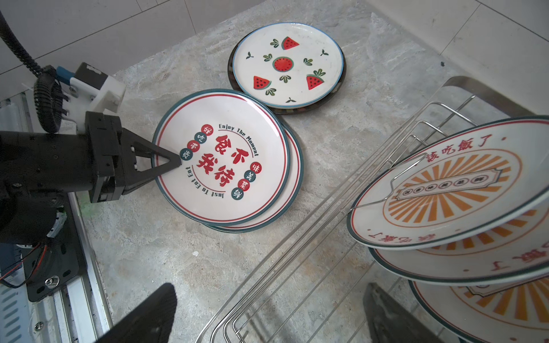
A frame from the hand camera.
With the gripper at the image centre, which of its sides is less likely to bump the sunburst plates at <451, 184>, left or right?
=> Left
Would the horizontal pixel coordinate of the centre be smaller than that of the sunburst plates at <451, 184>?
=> Yes
